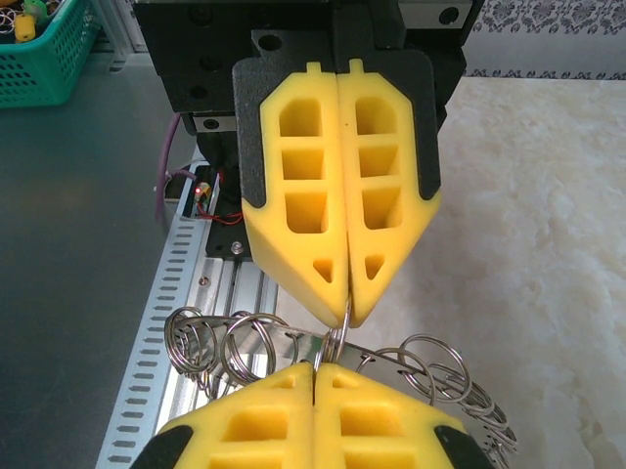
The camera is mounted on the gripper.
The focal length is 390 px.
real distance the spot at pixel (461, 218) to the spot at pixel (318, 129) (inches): 15
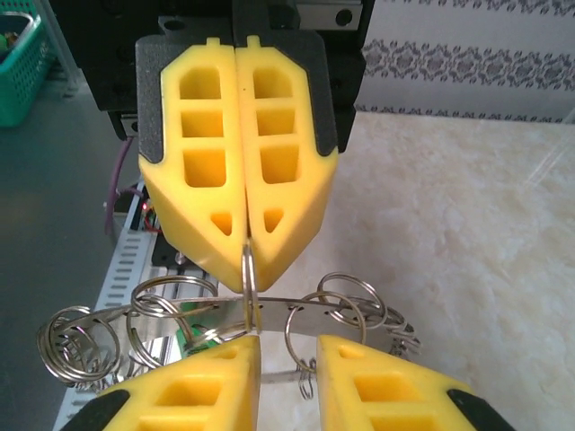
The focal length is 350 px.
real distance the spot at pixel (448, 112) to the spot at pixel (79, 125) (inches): 28
